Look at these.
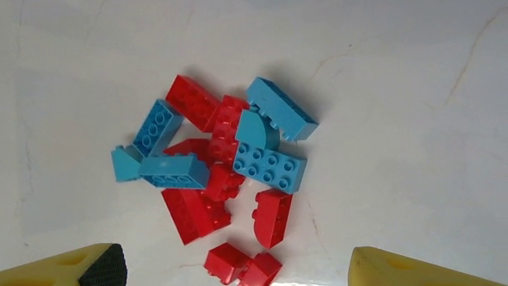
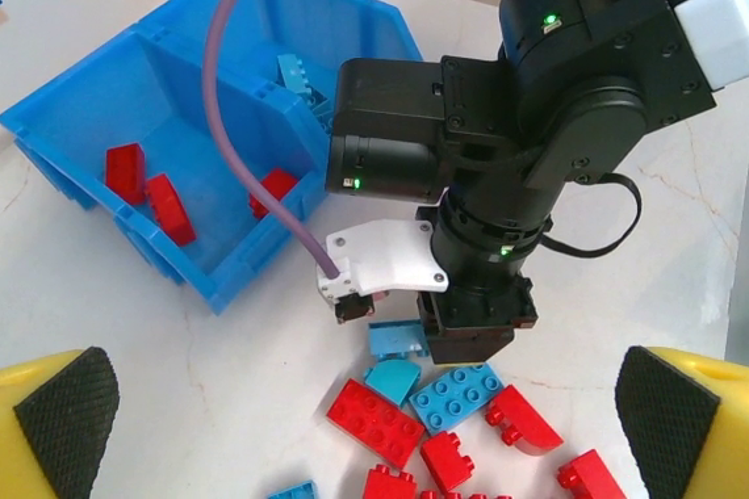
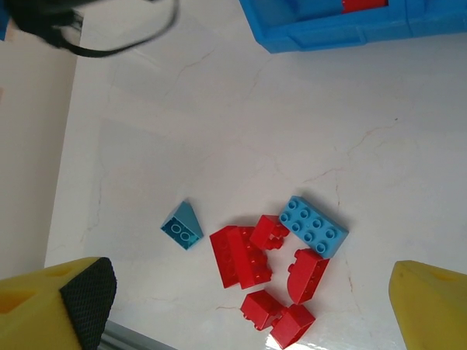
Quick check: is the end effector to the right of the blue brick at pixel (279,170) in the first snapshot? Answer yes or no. no
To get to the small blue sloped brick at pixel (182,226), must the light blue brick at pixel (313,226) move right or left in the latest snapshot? left
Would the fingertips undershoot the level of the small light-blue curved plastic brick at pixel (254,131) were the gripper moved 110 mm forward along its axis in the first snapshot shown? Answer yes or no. yes
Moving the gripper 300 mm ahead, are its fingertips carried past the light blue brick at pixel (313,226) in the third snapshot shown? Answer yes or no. yes
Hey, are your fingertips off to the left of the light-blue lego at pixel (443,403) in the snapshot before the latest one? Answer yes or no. yes
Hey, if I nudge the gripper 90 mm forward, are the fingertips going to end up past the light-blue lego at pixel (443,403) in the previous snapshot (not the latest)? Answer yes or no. no
